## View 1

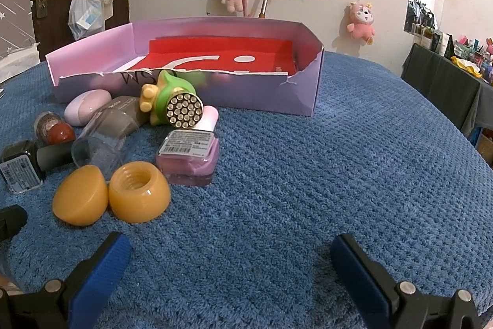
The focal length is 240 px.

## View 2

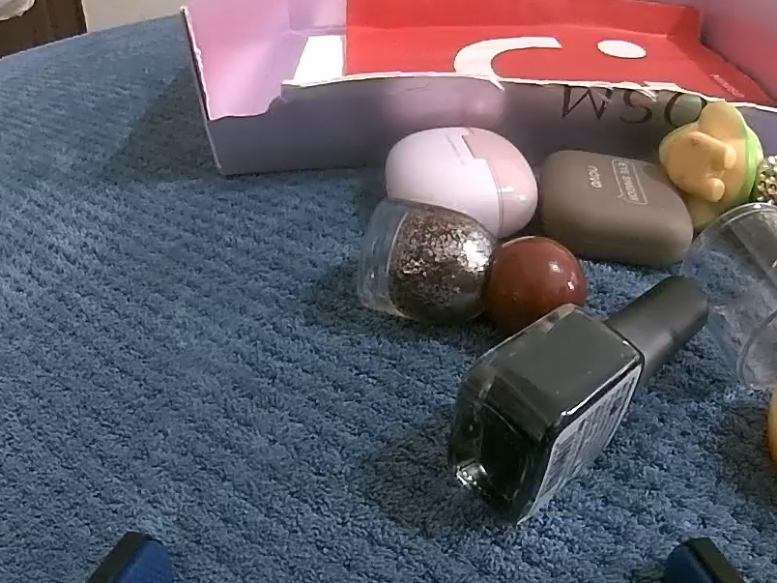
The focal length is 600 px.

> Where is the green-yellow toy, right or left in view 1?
left
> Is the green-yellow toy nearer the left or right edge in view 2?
right
